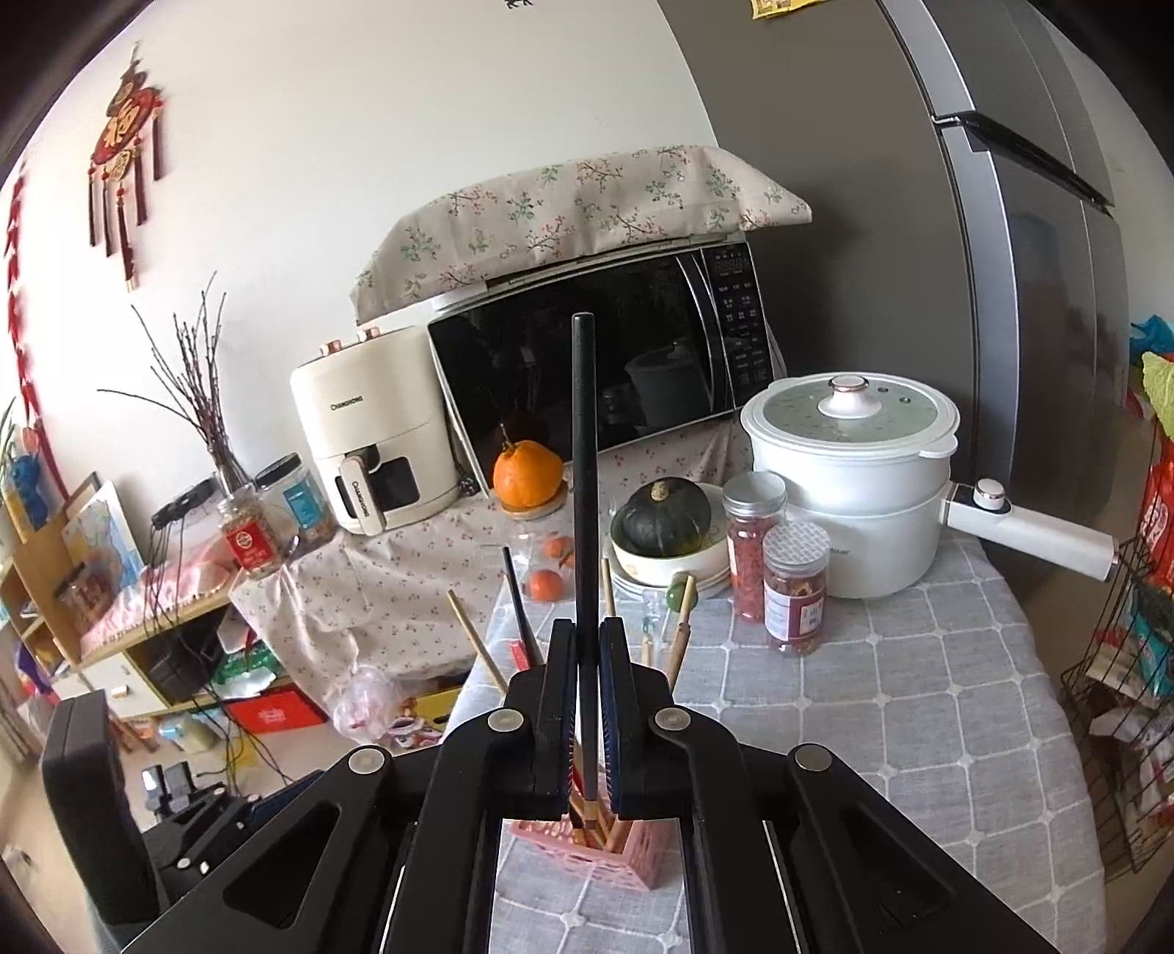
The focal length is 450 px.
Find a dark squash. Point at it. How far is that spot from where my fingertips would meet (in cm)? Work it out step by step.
Where the fingertips would meet: at (594, 641), depth ≈ 12.9 cm
Dark squash: at (666, 518), depth ≈ 46.9 cm
Forward = object depth - fingertip depth = 46.9 - 12.9 = 34.0 cm
Right of the fingertips ≈ 7.8 cm
Down from the fingertips ≈ -3.4 cm
Distance = √(forward² + right² + down²) = √(34.0² + 7.8² + (-3.4)²) = 35.0 cm
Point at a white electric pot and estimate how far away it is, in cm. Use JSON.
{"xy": [862, 448], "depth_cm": 31.6}
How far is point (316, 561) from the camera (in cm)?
63.1
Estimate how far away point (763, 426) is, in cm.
40.0
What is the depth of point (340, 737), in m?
0.801
